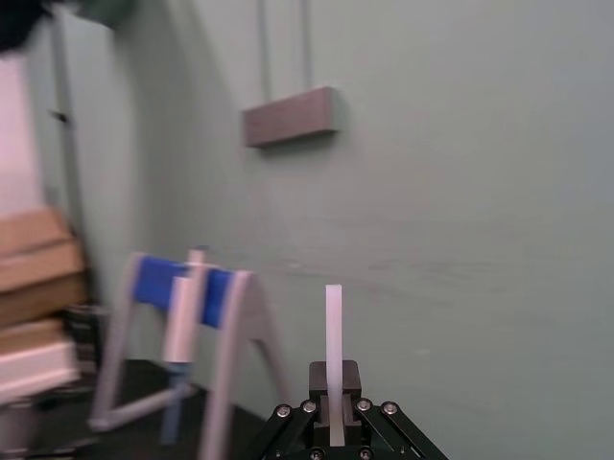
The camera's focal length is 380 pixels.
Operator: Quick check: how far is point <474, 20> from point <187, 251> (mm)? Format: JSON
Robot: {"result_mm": 982}
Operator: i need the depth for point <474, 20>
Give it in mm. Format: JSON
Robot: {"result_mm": 589}
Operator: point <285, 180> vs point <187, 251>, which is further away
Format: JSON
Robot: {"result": "point <187, 251>"}
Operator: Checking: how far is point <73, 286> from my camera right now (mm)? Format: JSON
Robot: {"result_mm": 1669}
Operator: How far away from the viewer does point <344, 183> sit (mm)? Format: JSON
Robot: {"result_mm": 784}
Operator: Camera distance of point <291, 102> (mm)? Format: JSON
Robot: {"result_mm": 806}
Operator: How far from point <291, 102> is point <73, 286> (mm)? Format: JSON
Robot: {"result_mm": 1427}
